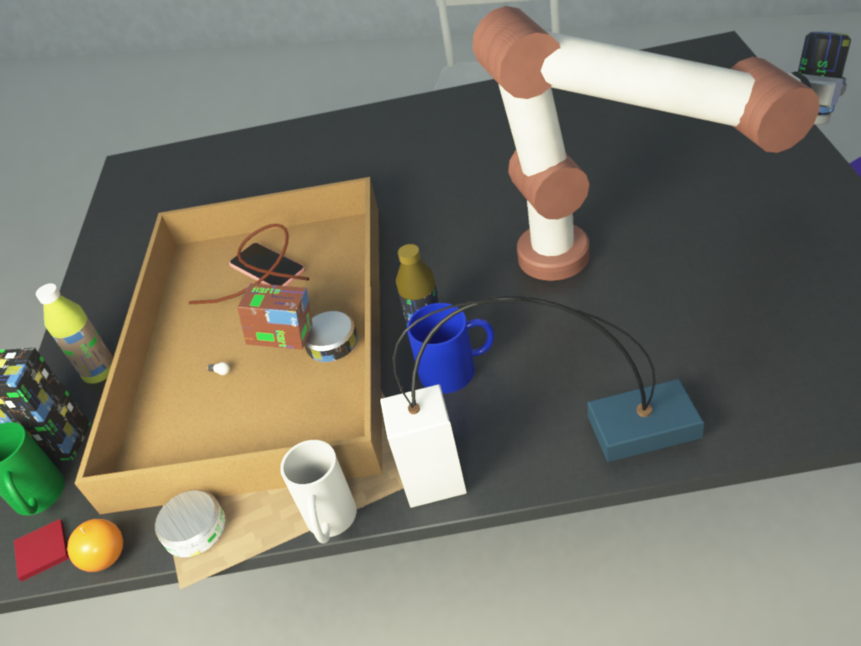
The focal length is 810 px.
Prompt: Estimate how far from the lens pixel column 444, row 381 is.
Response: 115.9 cm

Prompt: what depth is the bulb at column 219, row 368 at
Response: 126.1 cm

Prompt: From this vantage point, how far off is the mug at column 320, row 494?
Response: 97.5 cm

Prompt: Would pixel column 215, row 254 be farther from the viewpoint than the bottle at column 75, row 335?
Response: yes

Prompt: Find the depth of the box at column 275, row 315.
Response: 119.0 cm

